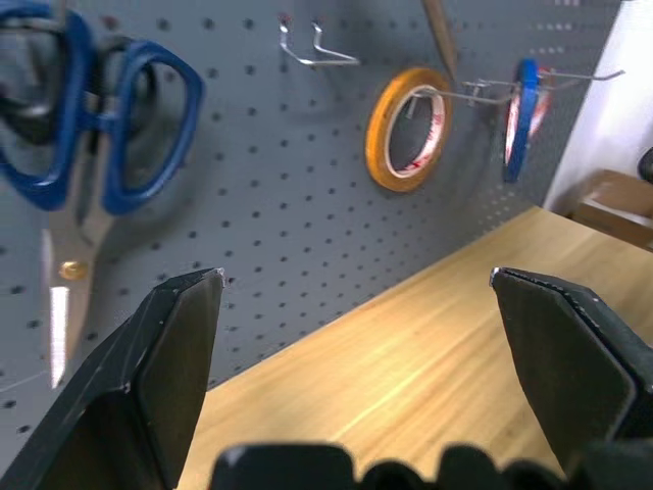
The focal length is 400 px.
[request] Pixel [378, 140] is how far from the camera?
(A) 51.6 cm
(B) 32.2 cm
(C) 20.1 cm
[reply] B
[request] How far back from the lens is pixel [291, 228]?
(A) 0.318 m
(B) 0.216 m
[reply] A
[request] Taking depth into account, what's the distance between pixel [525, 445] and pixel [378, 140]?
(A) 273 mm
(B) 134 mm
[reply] A
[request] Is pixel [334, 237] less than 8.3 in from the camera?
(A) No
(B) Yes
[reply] A
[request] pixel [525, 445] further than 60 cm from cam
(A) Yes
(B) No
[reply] B
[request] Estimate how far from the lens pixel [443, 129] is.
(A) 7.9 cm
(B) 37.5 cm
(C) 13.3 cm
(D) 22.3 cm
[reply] B
